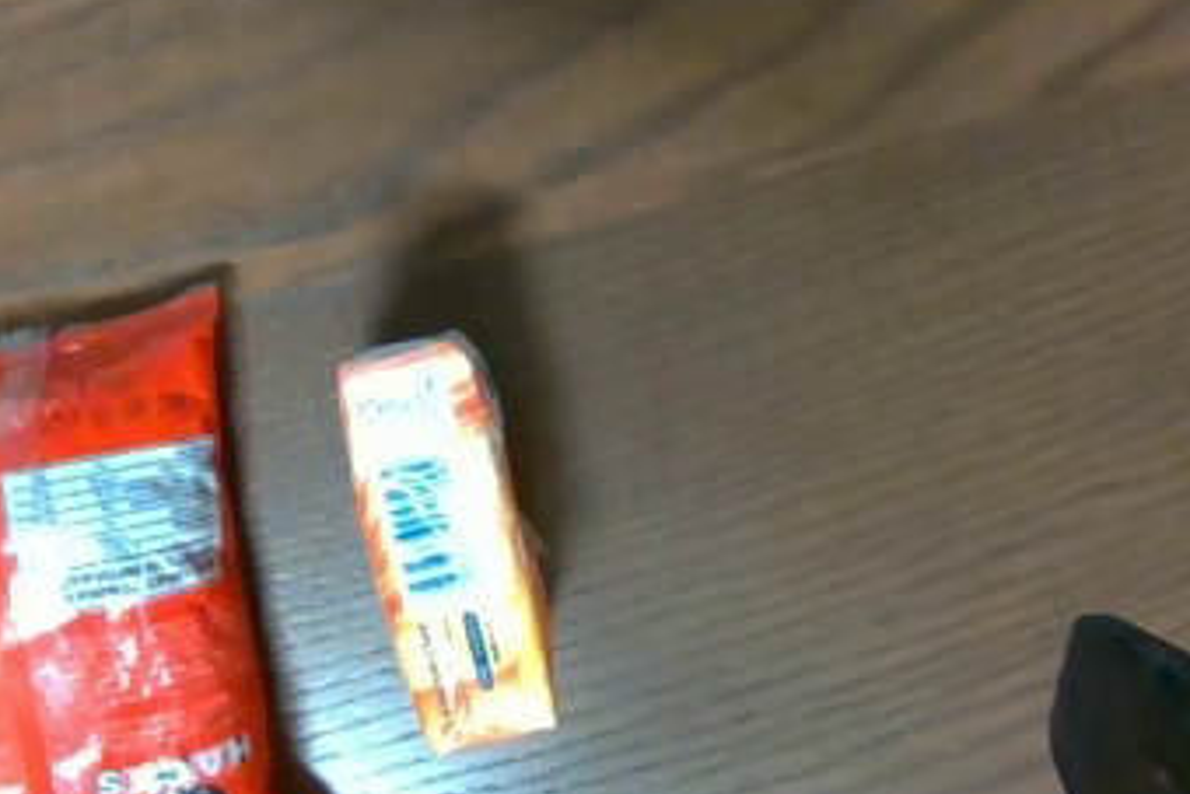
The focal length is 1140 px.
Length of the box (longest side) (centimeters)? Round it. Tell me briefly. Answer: About 8cm.
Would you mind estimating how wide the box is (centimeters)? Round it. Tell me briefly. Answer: Best guess: 3cm.
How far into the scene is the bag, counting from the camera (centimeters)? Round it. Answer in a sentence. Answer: The camera is 23cm from the bag.
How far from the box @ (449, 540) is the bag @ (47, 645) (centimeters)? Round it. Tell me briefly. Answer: About 9cm, straight-line.
